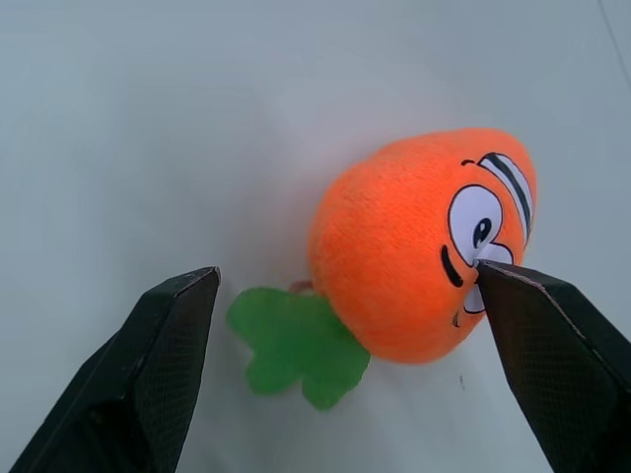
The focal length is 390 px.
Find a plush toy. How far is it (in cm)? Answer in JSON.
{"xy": [439, 202], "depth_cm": 9.8}
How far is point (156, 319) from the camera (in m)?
0.068
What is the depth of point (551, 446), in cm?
7.1
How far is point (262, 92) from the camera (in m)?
0.125
